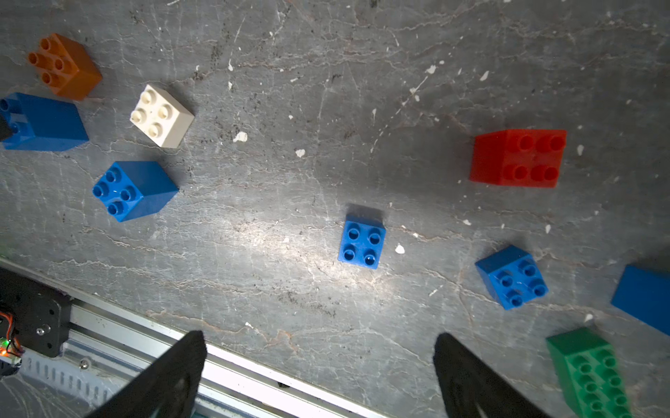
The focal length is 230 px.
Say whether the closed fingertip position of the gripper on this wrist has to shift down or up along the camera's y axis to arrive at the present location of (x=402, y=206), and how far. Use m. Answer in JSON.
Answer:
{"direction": "up", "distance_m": 0.053}

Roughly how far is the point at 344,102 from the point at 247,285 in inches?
6.77

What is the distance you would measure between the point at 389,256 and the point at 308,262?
0.231 feet

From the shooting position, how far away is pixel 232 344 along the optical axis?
0.23 metres

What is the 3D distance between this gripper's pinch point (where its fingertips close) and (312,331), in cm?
13.8

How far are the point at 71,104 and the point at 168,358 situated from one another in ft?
0.82

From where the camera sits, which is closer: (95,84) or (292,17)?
(292,17)

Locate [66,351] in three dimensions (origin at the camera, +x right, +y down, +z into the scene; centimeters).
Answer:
(-27.8, 14.5, 25.4)

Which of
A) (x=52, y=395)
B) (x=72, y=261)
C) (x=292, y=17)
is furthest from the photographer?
(x=52, y=395)

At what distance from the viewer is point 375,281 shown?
0.671 feet

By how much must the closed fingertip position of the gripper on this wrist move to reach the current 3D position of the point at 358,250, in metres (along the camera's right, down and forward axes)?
(0.027, -0.021, 0.087)

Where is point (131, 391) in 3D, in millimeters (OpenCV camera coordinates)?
(-52, 47, 64)

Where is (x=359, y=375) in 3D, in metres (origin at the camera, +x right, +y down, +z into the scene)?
(0.034, 0.147, 0.223)

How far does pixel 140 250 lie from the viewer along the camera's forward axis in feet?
0.74

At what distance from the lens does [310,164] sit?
19.3 cm

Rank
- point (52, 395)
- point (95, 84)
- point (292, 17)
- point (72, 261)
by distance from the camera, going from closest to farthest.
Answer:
point (292, 17), point (95, 84), point (72, 261), point (52, 395)

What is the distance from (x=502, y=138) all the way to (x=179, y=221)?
0.845 feet

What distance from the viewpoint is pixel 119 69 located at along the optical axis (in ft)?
0.65

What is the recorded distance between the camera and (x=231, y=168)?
7.92 inches

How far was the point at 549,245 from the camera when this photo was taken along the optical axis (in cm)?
18.3

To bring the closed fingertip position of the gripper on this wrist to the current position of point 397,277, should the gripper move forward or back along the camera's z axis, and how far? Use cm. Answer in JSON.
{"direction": "forward", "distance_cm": 10.7}

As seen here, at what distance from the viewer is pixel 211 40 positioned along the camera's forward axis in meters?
0.18

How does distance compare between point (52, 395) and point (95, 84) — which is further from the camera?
point (52, 395)

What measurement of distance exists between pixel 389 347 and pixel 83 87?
1.105 feet

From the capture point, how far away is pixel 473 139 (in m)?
0.18

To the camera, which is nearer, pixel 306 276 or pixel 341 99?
pixel 341 99

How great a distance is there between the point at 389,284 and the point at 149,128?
226 millimetres
